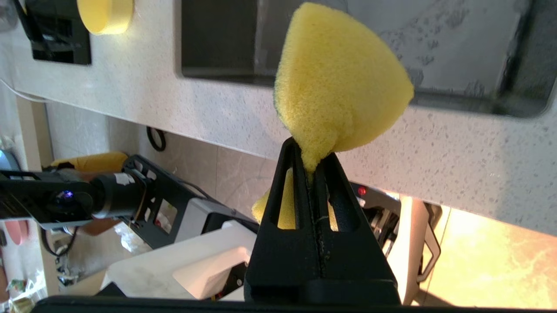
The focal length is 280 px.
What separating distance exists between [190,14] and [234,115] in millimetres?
205

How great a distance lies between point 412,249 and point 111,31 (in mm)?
1022

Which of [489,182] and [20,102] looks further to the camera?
[20,102]

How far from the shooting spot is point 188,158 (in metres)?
1.824

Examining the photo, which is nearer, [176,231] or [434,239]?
[176,231]

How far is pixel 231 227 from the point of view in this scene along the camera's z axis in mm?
476

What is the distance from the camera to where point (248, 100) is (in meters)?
0.424

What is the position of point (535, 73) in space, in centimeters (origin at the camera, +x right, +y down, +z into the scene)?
(29.7, -9.7, 32.2)

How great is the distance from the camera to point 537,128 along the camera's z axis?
255 millimetres

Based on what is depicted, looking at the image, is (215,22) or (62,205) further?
(215,22)

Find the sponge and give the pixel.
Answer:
[340, 78]

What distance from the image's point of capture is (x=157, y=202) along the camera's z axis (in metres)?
0.589

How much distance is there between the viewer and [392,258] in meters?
0.969

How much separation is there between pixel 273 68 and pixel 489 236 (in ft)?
3.284

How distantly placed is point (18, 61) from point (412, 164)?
1.138m

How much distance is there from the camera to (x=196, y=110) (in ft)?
1.592

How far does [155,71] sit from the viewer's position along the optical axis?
20.78 inches

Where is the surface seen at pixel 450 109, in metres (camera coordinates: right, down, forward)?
(0.182, -0.051, 0.297)
